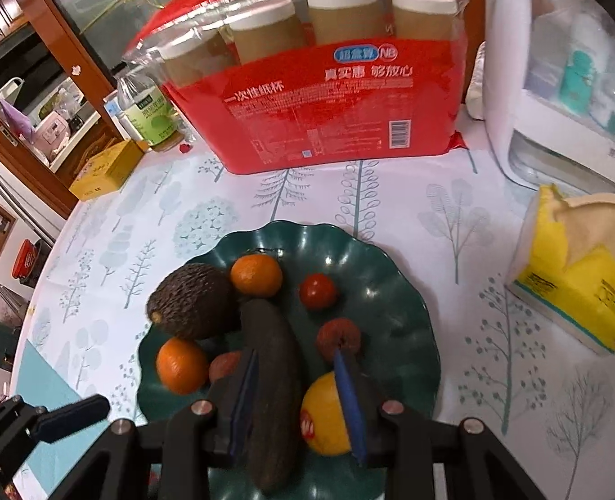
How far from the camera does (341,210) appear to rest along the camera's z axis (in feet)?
0.864

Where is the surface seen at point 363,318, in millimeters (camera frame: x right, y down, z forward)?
(41, 49, 193)

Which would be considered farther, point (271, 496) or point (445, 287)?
point (445, 287)

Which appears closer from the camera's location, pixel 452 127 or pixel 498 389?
pixel 498 389

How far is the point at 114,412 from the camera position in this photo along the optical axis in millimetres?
199

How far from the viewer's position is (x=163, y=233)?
312 mm

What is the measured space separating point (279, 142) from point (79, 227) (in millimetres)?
446

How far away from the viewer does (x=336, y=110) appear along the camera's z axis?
230 mm

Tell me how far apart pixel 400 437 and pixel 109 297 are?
359 mm

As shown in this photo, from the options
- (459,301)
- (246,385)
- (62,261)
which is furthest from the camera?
(62,261)

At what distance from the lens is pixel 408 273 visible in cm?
21.4

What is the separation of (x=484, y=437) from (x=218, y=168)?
384mm

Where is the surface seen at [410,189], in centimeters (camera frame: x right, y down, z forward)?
(10.2, -6.2, 25.9)

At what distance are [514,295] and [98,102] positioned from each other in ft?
2.632

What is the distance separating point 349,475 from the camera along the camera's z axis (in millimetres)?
133

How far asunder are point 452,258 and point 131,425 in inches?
9.41

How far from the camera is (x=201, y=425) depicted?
6.4 cm

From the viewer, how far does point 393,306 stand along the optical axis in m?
0.183

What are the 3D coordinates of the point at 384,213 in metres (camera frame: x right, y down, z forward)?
(0.072, -0.036, 0.250)

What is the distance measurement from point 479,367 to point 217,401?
182 mm

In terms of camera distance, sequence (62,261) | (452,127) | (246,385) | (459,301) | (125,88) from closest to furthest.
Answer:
1. (246,385)
2. (459,301)
3. (452,127)
4. (125,88)
5. (62,261)

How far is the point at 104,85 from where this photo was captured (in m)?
0.391

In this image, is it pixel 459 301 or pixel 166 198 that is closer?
pixel 459 301
